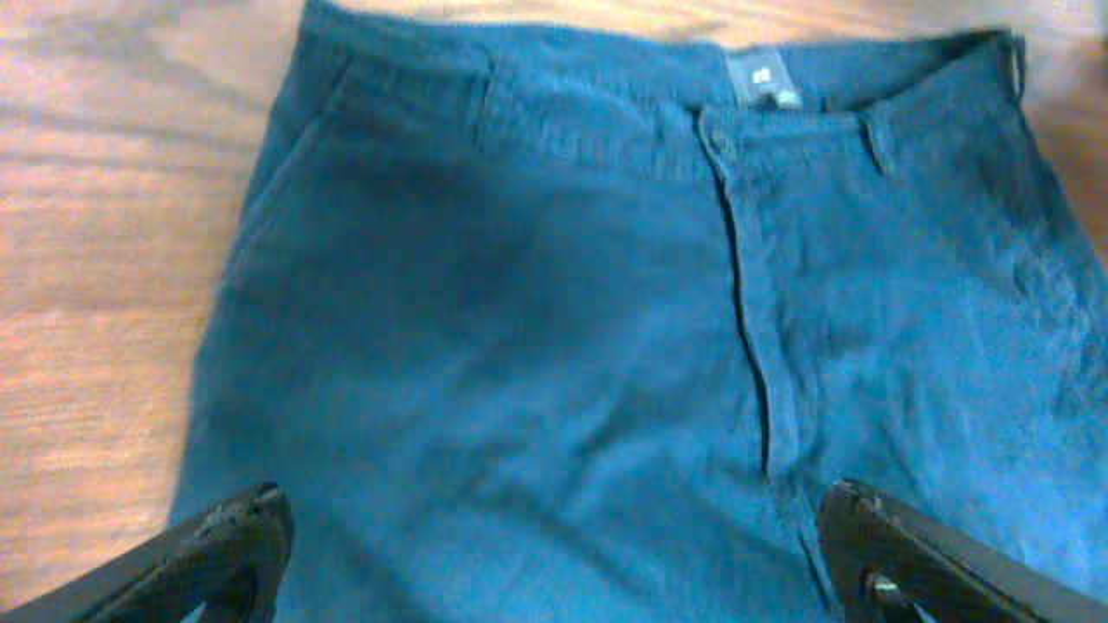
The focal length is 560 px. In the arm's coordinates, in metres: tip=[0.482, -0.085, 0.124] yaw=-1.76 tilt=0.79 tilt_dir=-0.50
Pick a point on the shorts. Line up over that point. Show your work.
Shorts: pixel (625, 300)
Going straight down, the gripper lands at: (450, 491)
Error right in the picture ≈ 0.074 m
Error up in the picture ≈ 0.083 m
Picture right, in the arm's axes = (cos(yaw), sin(yaw)) = (cos(-1.76), sin(-1.76)) = (-0.188, -0.982)
Picture up, in the arm's axes = (-sin(yaw), cos(yaw)) = (0.982, -0.188)
Move = error right · picture right + error up · picture up = 0.074 · (-0.188, -0.982) + 0.083 · (0.982, -0.188) = (0.068, -0.088) m
Target = tip + move = (0.482, -0.085) + (0.068, -0.088) = (0.550, -0.173) m
Length of the move = √(0.068² + (-0.088)²) = 0.111 m
Lined up before moving (within 0.02 m)? 0.111 ≥ 0.02, so no
